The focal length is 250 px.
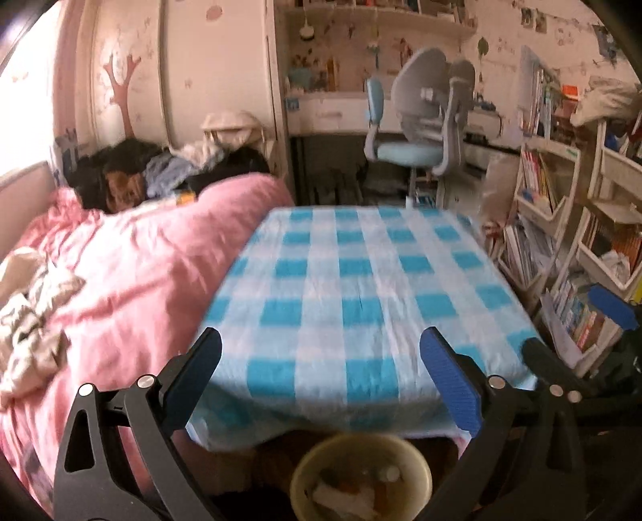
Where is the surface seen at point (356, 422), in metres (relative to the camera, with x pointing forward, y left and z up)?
(0.277, -0.049, -0.216)

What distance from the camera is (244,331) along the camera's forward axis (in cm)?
31.5

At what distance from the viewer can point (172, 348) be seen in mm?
266

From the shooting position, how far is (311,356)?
27.7cm

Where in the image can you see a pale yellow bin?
(297, 477)

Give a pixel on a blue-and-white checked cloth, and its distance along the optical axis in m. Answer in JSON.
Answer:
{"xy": [353, 280], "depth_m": 0.402}

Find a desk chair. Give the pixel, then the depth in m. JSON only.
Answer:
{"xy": [421, 120], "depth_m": 0.780}

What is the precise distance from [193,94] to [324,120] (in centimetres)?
71.9

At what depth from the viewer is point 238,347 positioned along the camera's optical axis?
289 mm

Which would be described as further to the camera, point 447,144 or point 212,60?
point 212,60

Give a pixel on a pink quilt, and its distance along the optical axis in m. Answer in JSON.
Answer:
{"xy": [140, 272], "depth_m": 0.362}

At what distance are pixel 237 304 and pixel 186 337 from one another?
0.317 ft

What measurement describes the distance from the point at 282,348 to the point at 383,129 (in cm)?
119.0

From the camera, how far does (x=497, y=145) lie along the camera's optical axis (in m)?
0.797

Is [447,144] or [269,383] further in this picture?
[447,144]

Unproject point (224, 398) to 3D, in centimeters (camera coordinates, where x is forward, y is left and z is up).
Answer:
(27.7, 12.6, -18.4)

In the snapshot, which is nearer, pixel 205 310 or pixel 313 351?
pixel 313 351

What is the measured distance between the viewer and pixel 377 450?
0.345 m

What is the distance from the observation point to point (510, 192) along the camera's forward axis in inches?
31.72

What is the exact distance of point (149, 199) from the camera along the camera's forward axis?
0.871 m

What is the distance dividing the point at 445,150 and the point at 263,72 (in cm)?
89.7
